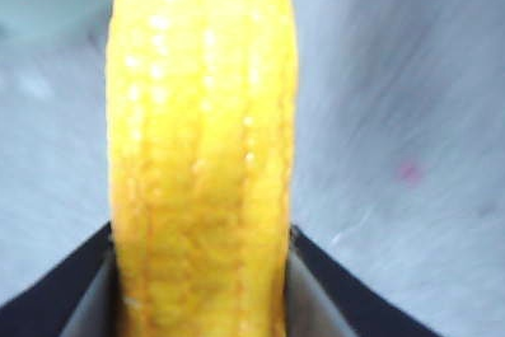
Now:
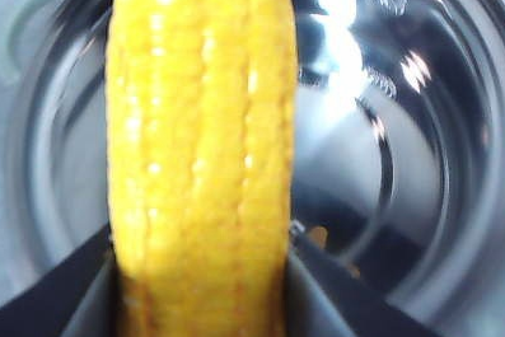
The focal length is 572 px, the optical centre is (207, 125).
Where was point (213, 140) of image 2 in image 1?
moved
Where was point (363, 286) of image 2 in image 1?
on the gripper
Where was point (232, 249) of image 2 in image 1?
moved
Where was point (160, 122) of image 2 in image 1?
moved
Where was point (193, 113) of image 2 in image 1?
moved
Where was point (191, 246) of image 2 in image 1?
moved
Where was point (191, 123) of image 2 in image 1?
moved
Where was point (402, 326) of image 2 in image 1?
on the gripper
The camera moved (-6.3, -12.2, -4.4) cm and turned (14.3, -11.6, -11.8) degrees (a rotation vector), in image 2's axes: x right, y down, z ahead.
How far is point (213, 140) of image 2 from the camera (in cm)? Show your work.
In image 1: it moved, so can't triangulate
Estimated depth ≈ 10.0 cm
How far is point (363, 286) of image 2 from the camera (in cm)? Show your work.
In image 1: it moves with the camera, so can't triangulate
Estimated depth ≈ 10.1 cm
